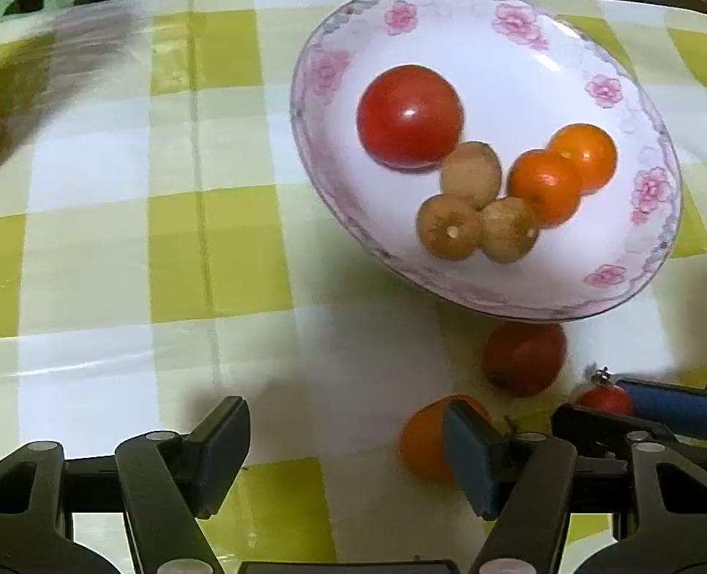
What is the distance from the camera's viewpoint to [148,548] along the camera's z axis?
0.065 m

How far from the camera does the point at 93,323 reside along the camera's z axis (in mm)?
191

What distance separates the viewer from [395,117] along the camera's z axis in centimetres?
20.2

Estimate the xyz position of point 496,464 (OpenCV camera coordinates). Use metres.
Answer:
(0.028, 0.034, 0.100)

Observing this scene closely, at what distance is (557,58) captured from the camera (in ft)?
0.847

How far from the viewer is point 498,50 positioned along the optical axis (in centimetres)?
26.1

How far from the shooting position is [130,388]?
0.607 ft

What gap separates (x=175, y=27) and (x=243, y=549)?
0.245 metres

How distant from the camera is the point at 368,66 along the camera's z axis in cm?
24.1

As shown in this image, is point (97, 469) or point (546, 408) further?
point (546, 408)

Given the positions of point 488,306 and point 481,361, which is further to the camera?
point 481,361

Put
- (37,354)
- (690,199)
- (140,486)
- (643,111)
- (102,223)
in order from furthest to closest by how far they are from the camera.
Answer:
(690,199) → (643,111) → (102,223) → (37,354) → (140,486)

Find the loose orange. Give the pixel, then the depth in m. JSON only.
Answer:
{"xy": [428, 437], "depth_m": 0.175}

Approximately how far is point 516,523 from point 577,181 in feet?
0.575

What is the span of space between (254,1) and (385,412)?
0.221 metres

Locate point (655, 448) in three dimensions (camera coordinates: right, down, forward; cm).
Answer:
(5.8, 3.1, 9.0)

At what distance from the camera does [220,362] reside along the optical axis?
19.5cm

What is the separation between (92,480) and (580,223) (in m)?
0.220
